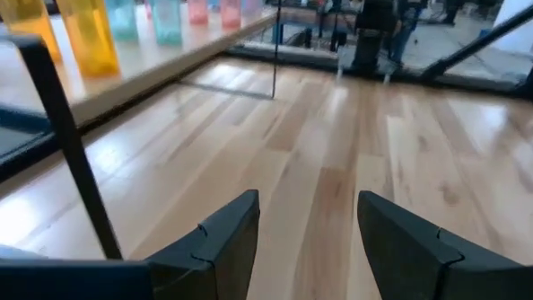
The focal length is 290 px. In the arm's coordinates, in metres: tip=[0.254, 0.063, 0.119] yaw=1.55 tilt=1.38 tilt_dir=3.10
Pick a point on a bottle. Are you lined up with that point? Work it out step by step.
Bottle: pixel (22, 12)
Where the gripper would land if it went straight down: below the image
Offset right in the image ≈ -0.173 m
Offset up in the image ≈ 0.110 m
Image right, in the arm's axes = (cos(yaw), sin(yaw)) = (cos(1.55), sin(1.55)) = (0.021, 1.000)
Image up, in the arm's axes = (-sin(yaw), cos(yaw)) = (-1.000, 0.021)
Move = offset right × image right + offset up × image up = -0.173 × (0.021, 1.000) + 0.110 × (-1.000, 0.021) = (-0.114, -0.171) m
New position = tip + move = (0.254, 0.063) + (-0.114, -0.171) = (0.140, -0.108) m
Length of the move = √((-0.114)² + (-0.171)²) = 0.206 m
Lined up (within 0.02 m)? 0.206 ≥ 0.02, so no
